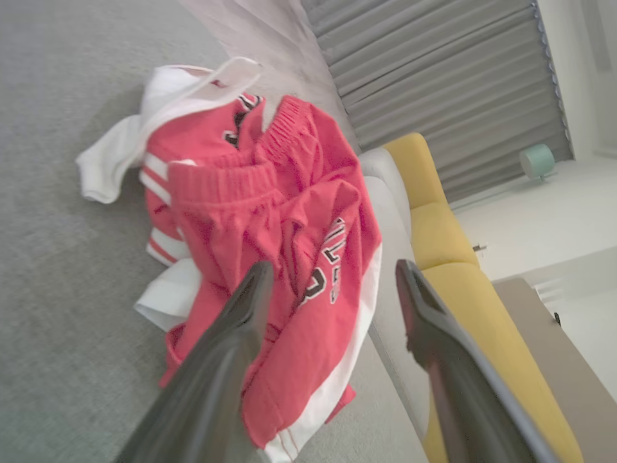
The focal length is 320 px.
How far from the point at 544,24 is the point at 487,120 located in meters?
0.926

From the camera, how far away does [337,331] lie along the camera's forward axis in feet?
0.602

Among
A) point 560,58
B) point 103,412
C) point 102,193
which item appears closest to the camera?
point 103,412

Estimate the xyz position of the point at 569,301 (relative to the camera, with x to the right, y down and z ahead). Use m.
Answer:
(1.530, 0.411, 1.682)

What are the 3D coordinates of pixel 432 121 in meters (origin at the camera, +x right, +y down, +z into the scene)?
(1.316, -1.169, 3.273)

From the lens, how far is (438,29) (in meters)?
3.001

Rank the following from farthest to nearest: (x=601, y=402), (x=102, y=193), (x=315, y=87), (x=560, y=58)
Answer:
(x=560, y=58), (x=315, y=87), (x=601, y=402), (x=102, y=193)

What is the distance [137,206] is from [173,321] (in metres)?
0.070

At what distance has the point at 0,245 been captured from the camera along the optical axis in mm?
126

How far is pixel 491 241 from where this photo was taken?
2.250 metres

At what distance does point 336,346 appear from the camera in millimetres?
182

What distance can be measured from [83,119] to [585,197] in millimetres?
2989

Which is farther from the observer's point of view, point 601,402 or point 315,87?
point 315,87

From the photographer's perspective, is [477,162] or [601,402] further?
[477,162]

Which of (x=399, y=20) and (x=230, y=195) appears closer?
(x=230, y=195)

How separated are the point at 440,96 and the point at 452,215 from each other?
155.1 centimetres

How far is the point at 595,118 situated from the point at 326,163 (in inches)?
154.76

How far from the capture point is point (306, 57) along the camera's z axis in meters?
2.571

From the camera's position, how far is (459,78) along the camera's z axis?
10.109 ft

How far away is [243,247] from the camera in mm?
158

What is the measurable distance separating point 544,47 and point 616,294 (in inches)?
97.93

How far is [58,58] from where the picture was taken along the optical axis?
179 millimetres

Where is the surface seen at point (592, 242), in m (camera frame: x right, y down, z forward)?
(1.664, 0.058, 1.678)
